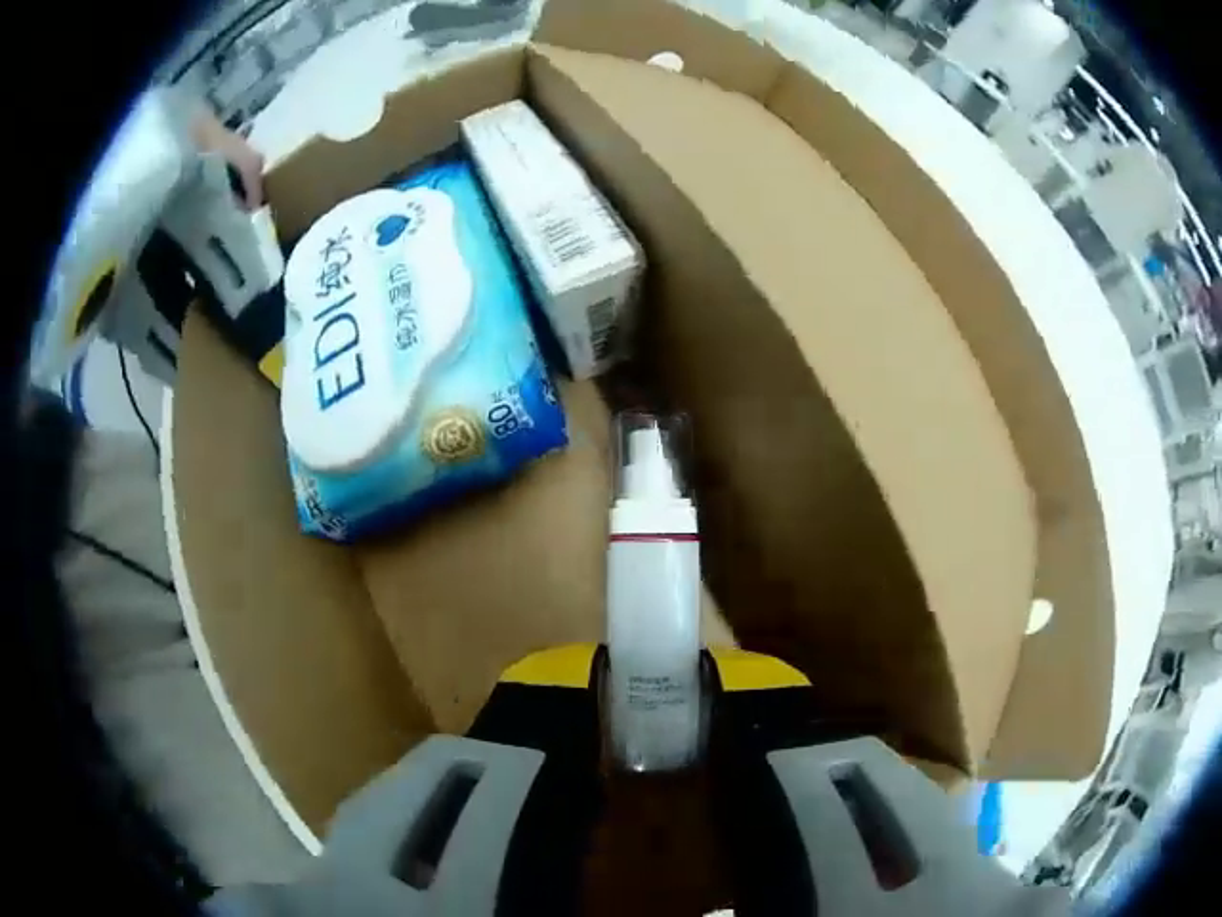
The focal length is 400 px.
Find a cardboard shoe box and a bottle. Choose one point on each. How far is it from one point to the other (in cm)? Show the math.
Cardboard shoe box: at (892, 472), depth ≈ 6.4 cm
Bottle: at (652, 688), depth ≈ 9.4 cm
Difference across the image ≈ 7.2 cm
Depth difference = 9.4 - 6.4 = 3.0 cm
Total distance = √(difference across the image² + depth difference²) = √(7.2² + 3.0²) = 7.8 cm
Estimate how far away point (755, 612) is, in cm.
14.2
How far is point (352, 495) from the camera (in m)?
0.097
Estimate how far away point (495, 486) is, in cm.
14.5
